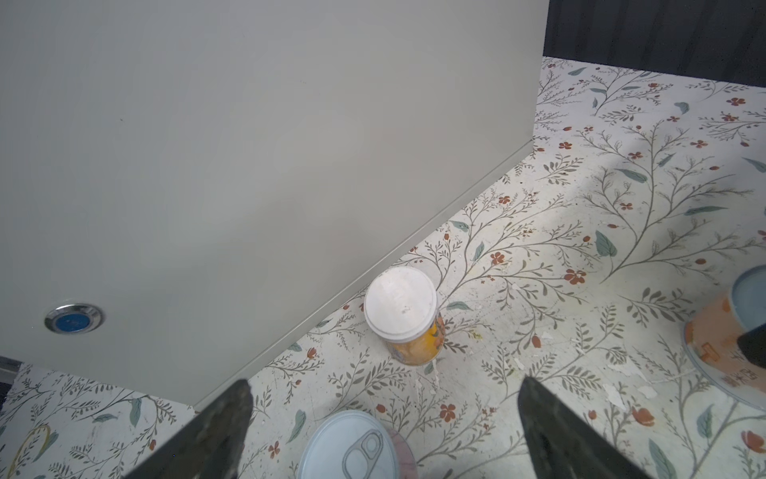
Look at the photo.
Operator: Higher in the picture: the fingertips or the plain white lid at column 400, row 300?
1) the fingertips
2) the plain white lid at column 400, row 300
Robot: 2)
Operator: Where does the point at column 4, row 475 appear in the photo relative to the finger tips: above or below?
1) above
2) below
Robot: 2)
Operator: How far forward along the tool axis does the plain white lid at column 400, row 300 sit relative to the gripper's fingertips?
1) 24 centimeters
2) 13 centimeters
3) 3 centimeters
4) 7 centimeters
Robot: 2)
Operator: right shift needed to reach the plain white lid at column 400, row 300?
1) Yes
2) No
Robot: 1)
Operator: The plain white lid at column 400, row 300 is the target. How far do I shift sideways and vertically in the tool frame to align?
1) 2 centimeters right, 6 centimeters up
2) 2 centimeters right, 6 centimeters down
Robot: 2)
